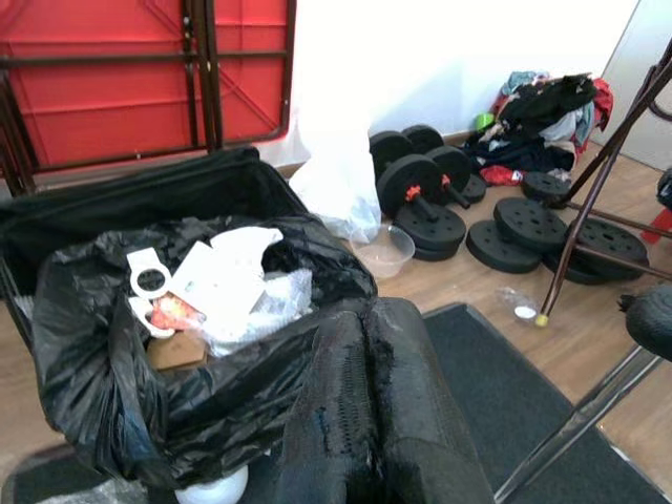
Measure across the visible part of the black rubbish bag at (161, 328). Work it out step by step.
Real size ~ 50.3 cm
Edges: (34, 359), (372, 279)
Size in pixels = sqrt((372 - 34)**2 + (359 - 279)**2) = 347 px
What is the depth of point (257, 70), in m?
1.052
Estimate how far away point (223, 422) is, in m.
0.609
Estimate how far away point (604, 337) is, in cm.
105.0
